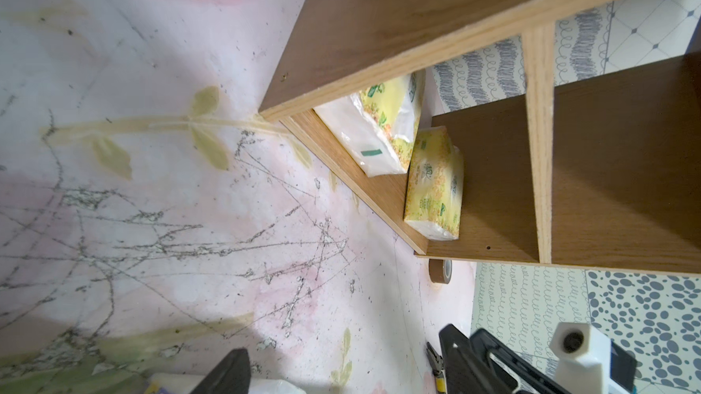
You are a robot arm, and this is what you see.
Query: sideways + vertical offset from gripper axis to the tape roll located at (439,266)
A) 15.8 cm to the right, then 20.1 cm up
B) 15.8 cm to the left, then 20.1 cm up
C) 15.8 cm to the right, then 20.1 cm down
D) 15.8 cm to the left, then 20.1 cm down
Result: C
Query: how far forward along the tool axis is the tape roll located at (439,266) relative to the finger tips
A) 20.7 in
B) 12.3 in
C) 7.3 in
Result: B
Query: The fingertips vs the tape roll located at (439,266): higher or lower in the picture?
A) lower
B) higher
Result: A
